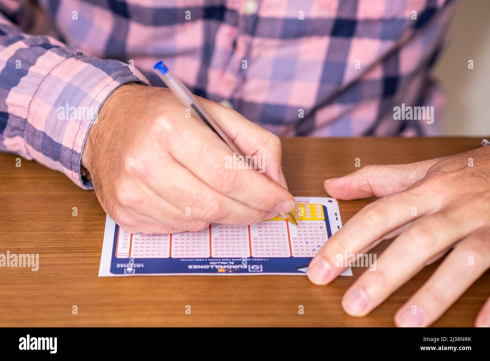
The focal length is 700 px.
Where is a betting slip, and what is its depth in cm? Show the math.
Position in the image: (225, 246)
Edges: (100, 259), (341, 226)
Size in pixels = √((341 − 100)² + (259 − 226)²) = 243 px
Physical size ≈ 16.6 cm
Depth = focal length × physical size / size in pixels = 700 × 16.6 / 243 = 47.8 cm
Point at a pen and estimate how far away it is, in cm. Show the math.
Position in the image: (199, 111)
Edges: (158, 63), (296, 225)
Size in pixels = √((296 − 158)² + (225 − 63)²) = 213 px
Physical size ≈ 13.4 cm
Depth = focal length × physical size / size in pixels = 700 × 13.4 / 213 = 44.0 cm
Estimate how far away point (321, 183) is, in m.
0.55
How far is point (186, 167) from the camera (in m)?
0.44
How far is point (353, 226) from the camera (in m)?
0.46
